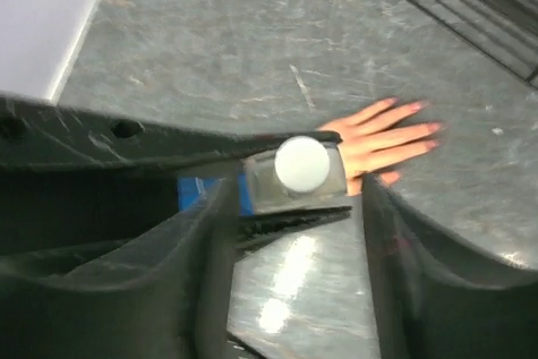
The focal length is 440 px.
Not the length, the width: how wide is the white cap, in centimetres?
That'd be about 1.6 centimetres.
